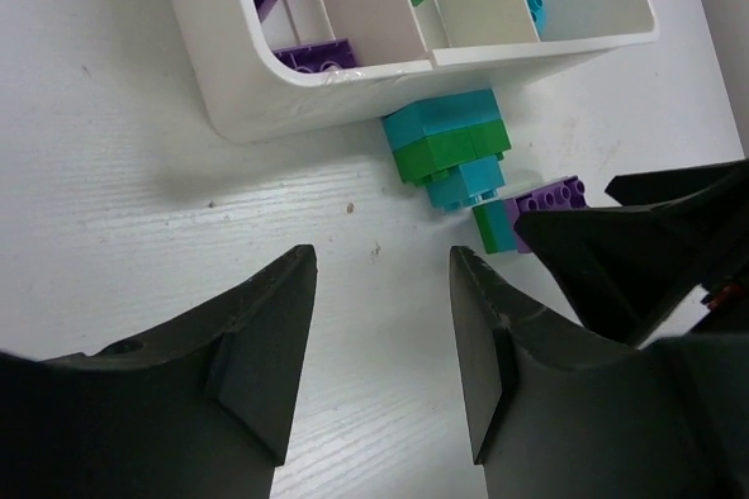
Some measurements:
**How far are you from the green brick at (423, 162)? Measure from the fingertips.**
12.3cm

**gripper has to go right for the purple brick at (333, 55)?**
no

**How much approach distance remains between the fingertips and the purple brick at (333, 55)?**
13.1cm

